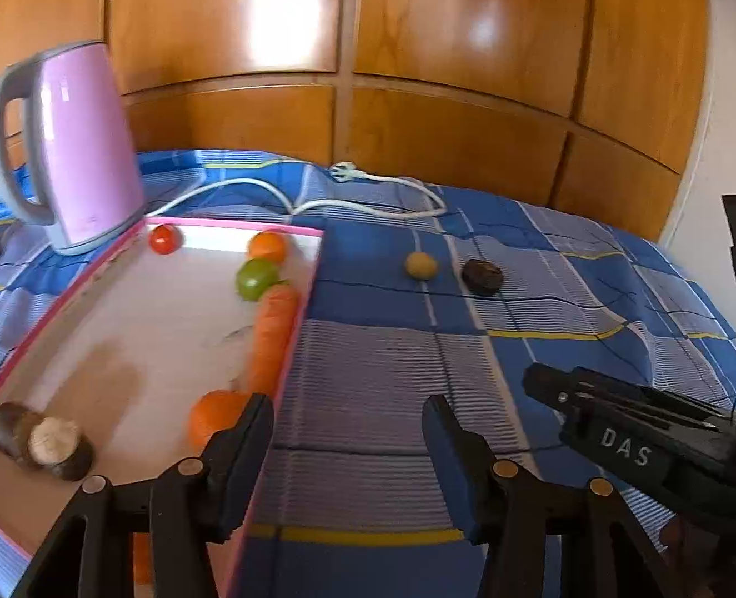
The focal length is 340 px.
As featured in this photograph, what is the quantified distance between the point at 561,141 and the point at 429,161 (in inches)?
9.70

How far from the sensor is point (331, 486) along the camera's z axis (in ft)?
0.491

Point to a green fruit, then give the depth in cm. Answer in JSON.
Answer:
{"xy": [256, 279], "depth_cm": 23.3}

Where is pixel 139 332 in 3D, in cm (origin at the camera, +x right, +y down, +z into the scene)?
(-16.4, 2.3, 20.6)

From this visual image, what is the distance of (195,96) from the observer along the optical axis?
1.304 ft

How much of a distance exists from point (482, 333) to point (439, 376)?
0.067 meters

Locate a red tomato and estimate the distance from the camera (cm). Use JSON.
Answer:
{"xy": [165, 239], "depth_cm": 27.6}

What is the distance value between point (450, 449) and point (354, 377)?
0.128m

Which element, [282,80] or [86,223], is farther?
[282,80]

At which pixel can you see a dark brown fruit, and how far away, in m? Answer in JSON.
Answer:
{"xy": [483, 277], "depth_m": 0.297}

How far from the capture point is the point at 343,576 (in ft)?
0.371

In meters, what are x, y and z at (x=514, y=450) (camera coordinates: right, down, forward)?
(0.089, 0.089, 0.176)

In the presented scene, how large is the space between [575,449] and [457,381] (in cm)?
12.4

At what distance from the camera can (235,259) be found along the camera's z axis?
28.8 cm

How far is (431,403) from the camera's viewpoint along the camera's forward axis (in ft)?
0.354

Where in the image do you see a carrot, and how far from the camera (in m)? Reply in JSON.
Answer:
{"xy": [273, 335], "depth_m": 0.189}

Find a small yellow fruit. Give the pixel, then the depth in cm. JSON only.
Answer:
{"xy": [422, 265], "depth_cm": 30.2}

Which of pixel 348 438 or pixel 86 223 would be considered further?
pixel 86 223

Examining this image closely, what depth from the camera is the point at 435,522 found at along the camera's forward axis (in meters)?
0.139

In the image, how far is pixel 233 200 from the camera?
37.6 centimetres

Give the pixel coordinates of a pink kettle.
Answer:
[66,146]

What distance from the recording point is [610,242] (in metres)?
0.451
